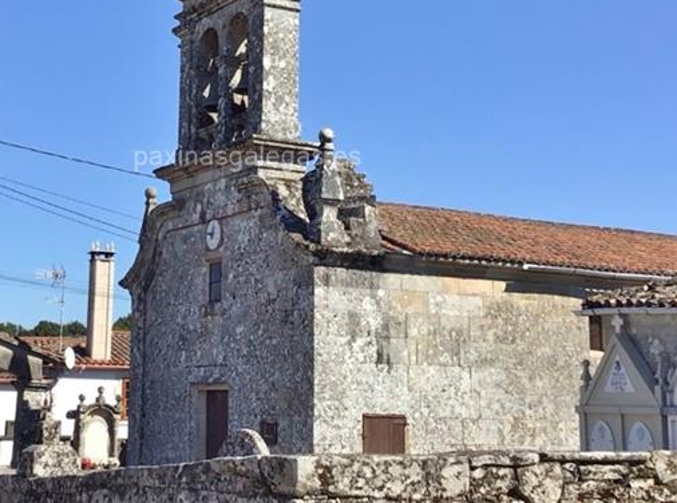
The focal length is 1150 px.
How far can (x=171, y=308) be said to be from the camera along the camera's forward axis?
18684 mm

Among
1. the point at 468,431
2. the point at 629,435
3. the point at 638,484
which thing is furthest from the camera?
the point at 468,431

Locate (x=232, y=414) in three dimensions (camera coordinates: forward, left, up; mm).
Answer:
(16834, 1555, -2351)

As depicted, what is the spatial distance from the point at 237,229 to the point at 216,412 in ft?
9.15

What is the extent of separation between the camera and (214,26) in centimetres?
1789

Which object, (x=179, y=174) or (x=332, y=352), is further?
(x=179, y=174)

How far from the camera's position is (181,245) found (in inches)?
733

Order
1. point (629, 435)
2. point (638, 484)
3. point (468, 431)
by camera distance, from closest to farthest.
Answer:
1. point (638, 484)
2. point (629, 435)
3. point (468, 431)

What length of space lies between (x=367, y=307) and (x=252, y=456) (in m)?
7.46

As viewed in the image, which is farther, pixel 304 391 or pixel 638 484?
pixel 304 391

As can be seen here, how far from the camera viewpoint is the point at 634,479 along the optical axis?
346 inches

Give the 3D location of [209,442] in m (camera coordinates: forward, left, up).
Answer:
(17.61, 1.97, -2.88)

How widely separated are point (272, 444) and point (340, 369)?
1.51m

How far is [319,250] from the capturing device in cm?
1540

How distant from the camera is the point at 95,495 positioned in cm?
1063

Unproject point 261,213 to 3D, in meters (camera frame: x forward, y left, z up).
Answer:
(16.57, 1.12, 0.55)

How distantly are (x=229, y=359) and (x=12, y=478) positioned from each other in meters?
5.26

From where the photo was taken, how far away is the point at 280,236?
16100mm

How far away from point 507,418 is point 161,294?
5.97m

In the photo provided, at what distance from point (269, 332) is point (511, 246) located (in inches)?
167

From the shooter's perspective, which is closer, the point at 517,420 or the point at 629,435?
the point at 629,435

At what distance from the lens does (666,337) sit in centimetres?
1365

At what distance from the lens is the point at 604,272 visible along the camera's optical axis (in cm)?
1815
